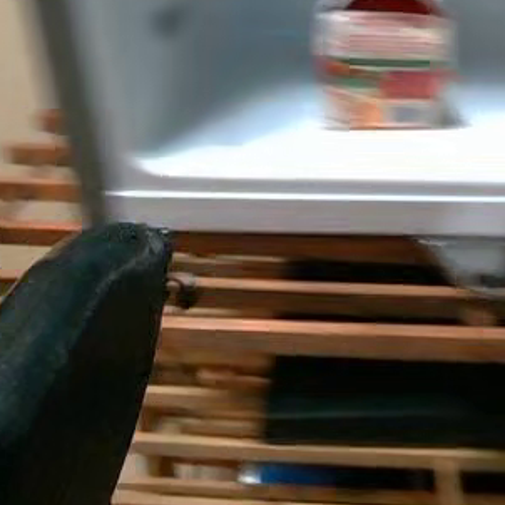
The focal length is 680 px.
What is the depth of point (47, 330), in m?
0.065
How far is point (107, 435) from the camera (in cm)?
7.6
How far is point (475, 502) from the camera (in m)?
0.429
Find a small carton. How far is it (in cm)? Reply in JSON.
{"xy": [380, 29], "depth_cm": 33.6}
